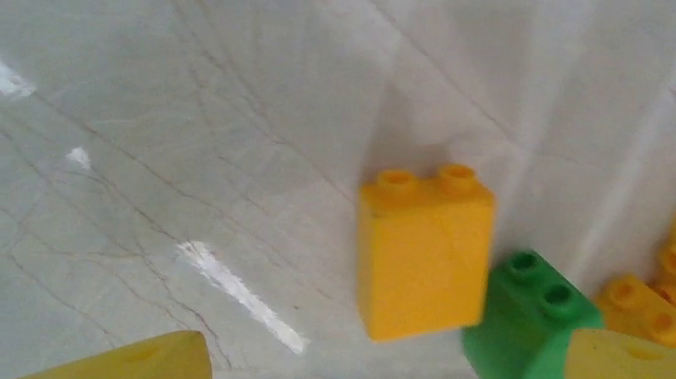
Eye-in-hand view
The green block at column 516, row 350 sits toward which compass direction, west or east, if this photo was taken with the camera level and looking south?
west
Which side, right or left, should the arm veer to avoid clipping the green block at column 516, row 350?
left
